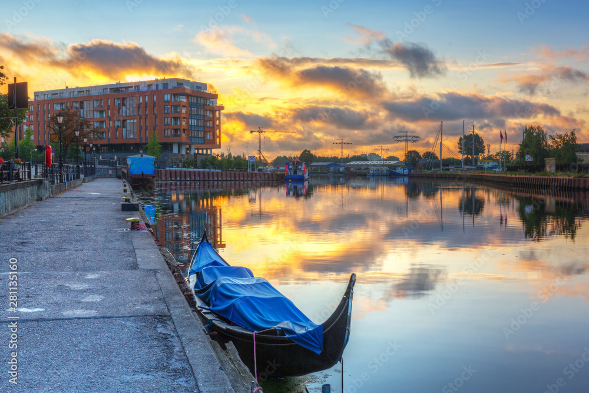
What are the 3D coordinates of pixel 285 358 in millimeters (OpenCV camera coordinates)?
(-149, 2648, 8180)

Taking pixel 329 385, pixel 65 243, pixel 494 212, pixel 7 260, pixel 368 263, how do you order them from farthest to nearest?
pixel 494 212
pixel 368 263
pixel 65 243
pixel 7 260
pixel 329 385

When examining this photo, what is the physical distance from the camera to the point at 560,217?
35.0 meters

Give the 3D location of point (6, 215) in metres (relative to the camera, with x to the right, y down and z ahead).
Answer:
(-11.13, 0.75, 19.31)

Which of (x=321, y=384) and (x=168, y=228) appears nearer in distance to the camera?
(x=321, y=384)

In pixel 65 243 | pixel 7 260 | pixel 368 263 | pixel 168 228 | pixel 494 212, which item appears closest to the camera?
pixel 7 260

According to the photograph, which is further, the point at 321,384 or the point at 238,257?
the point at 238,257

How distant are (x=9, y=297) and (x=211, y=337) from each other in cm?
332

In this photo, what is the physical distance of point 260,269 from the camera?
1788 cm

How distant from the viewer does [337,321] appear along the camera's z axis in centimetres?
785

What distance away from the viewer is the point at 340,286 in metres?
15.4

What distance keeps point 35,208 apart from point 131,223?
30.9 ft

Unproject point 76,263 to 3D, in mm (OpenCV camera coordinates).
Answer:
(-4802, 1469, 11039)

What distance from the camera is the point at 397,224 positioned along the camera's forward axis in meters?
33.3

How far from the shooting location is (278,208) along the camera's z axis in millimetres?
44781

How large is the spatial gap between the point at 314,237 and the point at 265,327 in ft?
59.2

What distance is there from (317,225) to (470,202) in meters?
24.0

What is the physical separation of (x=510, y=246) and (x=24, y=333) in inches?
852

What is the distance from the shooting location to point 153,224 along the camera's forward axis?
29.5 meters

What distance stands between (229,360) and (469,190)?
74.6 metres

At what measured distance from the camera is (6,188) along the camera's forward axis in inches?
770

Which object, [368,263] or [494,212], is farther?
[494,212]

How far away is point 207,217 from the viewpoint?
35.3 metres
